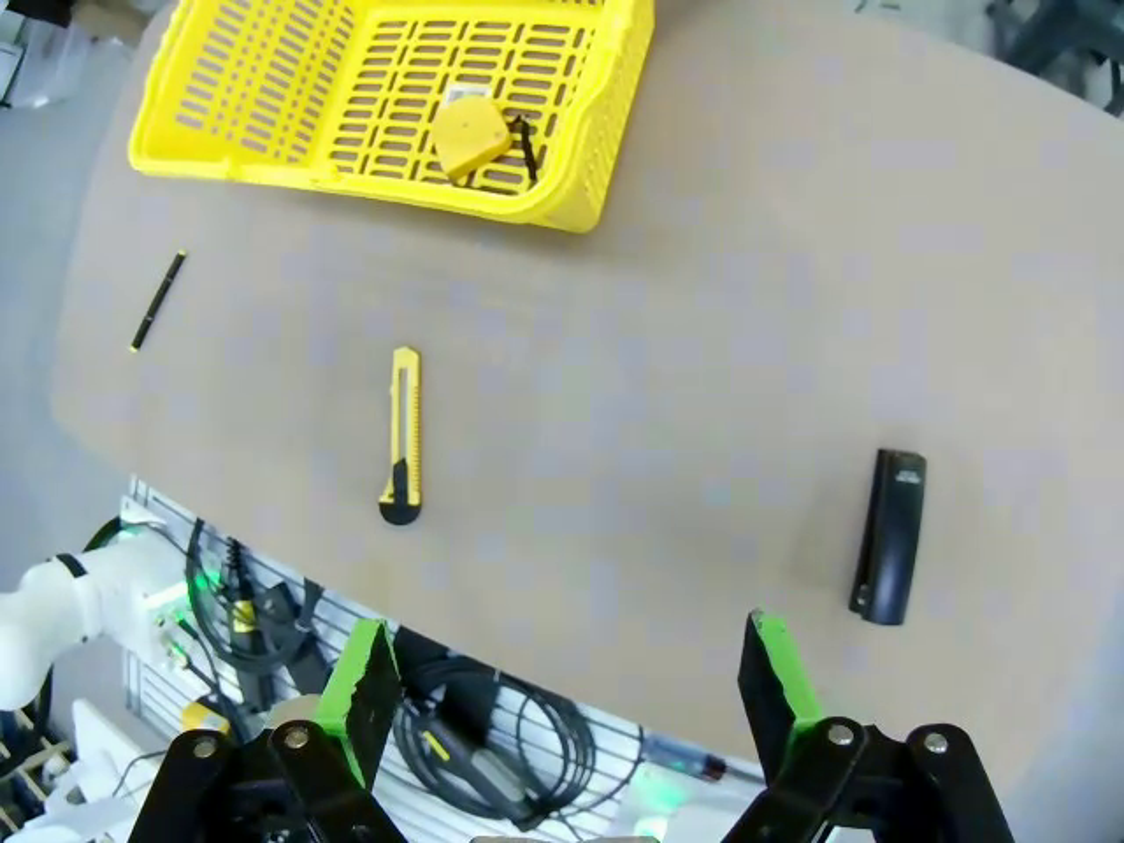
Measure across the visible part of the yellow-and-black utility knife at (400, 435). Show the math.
True span ≈ 14.4 cm
Endpoints: (400, 346), (400, 524)
Apparent span = 524 - 346 = 178 px
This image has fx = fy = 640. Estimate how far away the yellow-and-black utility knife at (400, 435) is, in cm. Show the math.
Distance from the camera = focal length × true span / apparent span = 640 × 14.4 / 178 = 51.8 cm
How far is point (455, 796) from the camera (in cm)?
68.0
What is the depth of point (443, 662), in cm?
66.6
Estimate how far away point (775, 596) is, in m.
0.439
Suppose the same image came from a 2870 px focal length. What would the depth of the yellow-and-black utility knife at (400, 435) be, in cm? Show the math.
Distance from the camera = focal length × true span / apparent span = 2870 × 14.4 / 178 = 232.2 cm
